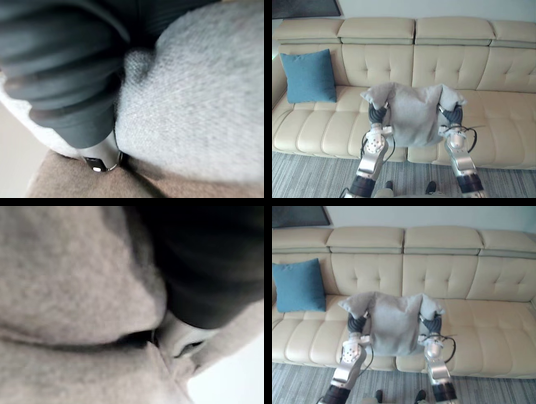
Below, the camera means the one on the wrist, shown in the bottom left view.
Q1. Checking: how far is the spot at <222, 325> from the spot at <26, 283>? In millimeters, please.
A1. Close to 67 mm.

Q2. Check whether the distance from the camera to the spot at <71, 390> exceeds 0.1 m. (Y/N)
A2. N

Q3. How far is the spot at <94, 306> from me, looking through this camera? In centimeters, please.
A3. Its depth is about 6.8 cm.

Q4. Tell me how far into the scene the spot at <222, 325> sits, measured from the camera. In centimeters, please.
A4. The spot at <222, 325> sits about 7.9 cm away.

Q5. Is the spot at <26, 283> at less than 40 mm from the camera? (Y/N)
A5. N

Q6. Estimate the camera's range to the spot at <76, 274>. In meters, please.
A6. I'd say 0.063 m.

